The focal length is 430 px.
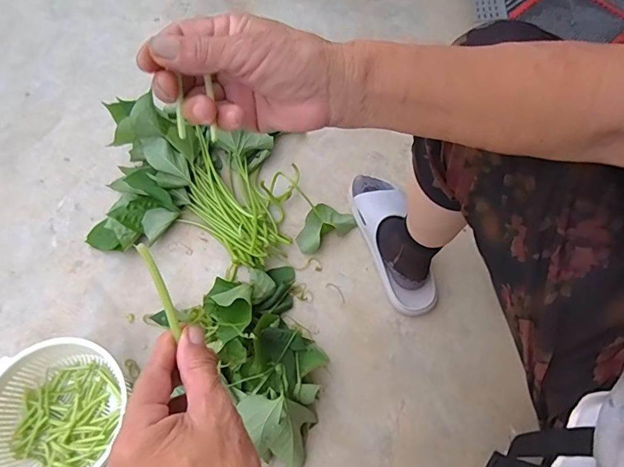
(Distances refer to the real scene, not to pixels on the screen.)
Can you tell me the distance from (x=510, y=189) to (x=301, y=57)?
223 millimetres

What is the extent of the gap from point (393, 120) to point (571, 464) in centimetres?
31.5

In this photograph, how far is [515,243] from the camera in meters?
0.405

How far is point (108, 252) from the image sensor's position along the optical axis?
31.51 inches

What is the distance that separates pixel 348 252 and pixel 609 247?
46.6cm

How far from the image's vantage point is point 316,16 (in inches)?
41.74

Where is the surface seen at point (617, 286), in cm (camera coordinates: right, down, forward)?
(26.5, 4.6, 37.7)

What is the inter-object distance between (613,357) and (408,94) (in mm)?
304

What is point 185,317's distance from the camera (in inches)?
29.06

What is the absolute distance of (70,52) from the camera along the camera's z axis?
3.267 feet

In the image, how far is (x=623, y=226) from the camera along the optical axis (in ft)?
1.191

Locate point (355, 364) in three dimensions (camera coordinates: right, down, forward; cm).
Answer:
(7.2, 21.8, 72.4)

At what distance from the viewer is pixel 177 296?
0.770 m

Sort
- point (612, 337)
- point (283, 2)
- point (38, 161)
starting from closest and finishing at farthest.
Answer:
1. point (612, 337)
2. point (38, 161)
3. point (283, 2)

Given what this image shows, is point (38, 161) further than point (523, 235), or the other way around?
point (38, 161)

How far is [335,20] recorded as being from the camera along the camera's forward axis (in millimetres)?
1055

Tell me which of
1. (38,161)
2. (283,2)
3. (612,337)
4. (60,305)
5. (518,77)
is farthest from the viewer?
(283,2)

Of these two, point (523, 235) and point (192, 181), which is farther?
point (192, 181)

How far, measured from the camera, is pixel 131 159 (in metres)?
0.833

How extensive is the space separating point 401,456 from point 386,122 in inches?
21.98

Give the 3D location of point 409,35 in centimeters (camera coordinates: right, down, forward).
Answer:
(23.5, -47.7, 104.7)

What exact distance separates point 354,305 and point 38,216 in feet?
2.065

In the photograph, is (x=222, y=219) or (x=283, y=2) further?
(x=283, y=2)
